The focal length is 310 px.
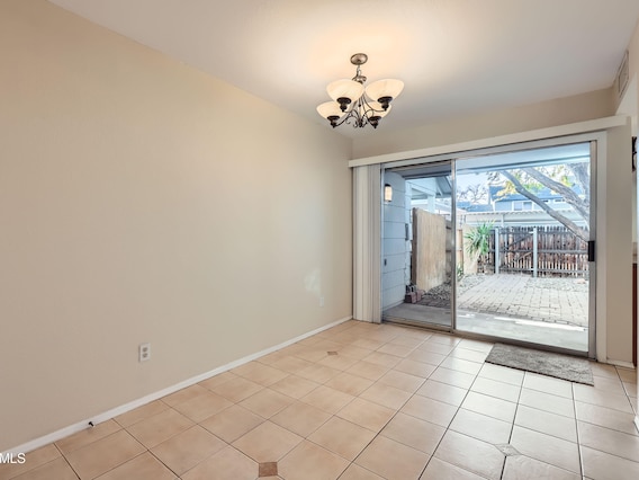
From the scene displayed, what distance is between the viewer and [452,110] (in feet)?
12.2

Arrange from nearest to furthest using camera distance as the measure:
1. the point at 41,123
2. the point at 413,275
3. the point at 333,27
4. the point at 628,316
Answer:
the point at 41,123, the point at 333,27, the point at 628,316, the point at 413,275

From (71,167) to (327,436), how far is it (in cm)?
235

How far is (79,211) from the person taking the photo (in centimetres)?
196

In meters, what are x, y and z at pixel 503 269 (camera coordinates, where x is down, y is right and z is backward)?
(0.48, 2.93, -5.14)

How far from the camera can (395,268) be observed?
210 inches

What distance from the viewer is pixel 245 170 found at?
10.2 feet

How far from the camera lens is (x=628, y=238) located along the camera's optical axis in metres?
3.09

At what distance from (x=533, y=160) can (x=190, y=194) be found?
4219mm

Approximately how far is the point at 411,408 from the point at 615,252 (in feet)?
8.54

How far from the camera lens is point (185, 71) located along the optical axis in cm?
257

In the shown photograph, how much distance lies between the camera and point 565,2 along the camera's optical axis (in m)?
2.02

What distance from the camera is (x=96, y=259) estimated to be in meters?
2.04

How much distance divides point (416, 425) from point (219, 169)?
255 cm

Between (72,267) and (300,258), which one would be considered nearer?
(72,267)

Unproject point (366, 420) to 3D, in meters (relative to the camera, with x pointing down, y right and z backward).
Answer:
(1.22, 0.31, -2.12)

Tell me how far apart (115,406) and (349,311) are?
10.6ft

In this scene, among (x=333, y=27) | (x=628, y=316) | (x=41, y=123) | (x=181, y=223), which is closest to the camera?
(x=41, y=123)

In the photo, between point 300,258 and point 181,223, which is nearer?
point 181,223

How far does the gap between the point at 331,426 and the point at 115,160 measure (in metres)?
2.34

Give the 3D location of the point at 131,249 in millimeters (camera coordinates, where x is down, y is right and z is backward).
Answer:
(70, -1383, -2227)

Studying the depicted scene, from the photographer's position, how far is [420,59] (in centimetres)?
258

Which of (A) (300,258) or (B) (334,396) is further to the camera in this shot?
(A) (300,258)
